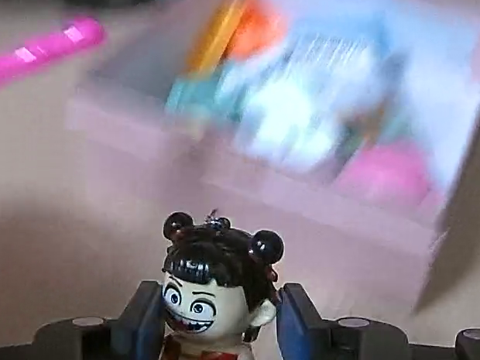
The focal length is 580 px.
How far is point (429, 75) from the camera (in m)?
0.385
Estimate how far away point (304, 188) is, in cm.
24.2
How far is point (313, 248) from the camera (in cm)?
26.2
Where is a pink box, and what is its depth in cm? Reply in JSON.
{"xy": [143, 150], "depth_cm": 28.5}
